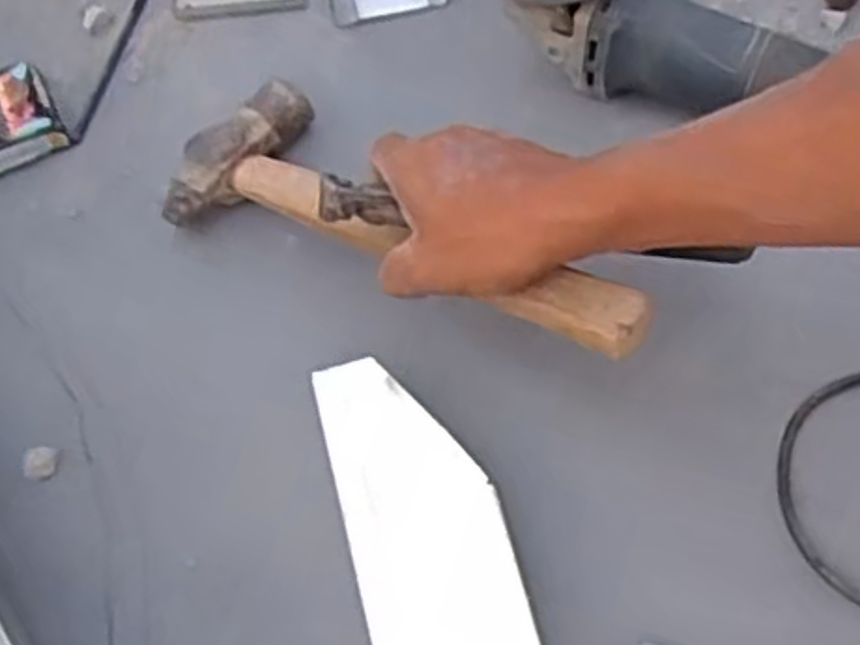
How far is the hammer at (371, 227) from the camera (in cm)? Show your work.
Edges: (175, 168), (650, 310)
Real size across the line of sight ≈ 26.0 cm
Size in pixels = √((650 − 175)² + (310 − 168)²) = 496 px
Focal length ≈ 1060 px
Depth = focal length × real size ÷ size in pixels = 1060 × 26.0 ÷ 496 = 55.6 cm
